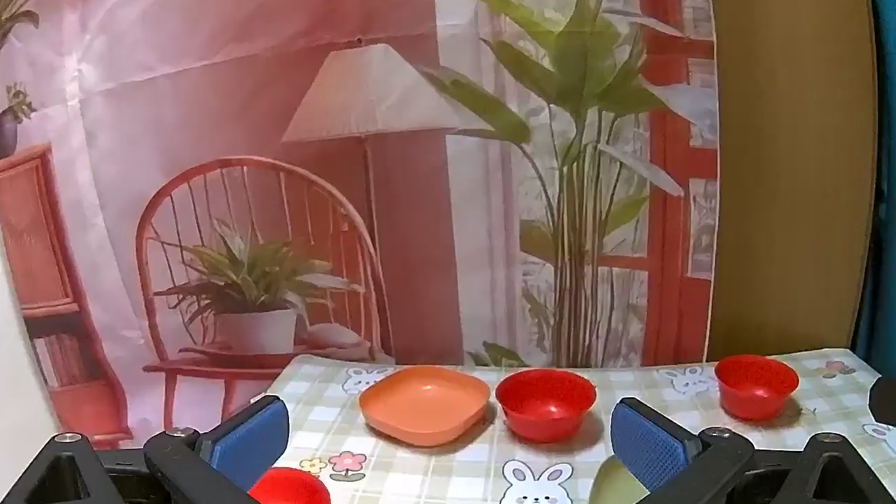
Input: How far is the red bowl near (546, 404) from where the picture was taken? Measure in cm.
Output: 61
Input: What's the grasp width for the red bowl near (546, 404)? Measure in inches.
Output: 4
